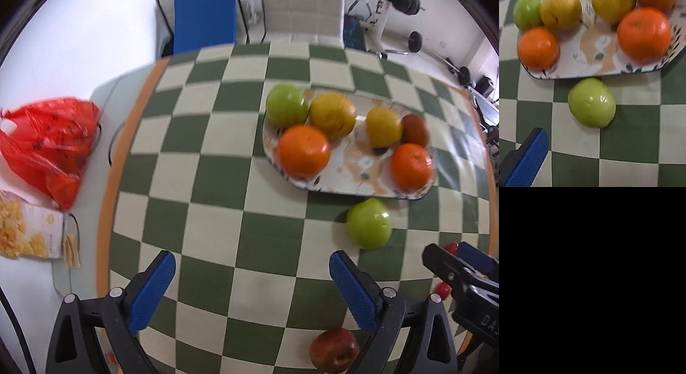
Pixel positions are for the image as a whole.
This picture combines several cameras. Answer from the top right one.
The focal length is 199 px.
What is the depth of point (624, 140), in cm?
24.4
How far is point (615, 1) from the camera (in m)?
0.228
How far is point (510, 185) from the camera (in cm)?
6.4
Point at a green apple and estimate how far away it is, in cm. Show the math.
Position in the image: (592, 103)
Edge pixels: (577, 83), (607, 125)
Span in the image = √((607 - 577)² + (125 - 83)²) = 52 px
True span ≈ 6.0 cm
Distance = focal length · true span / span in the image = 199 · 6.0 / 52 = 23.0 cm
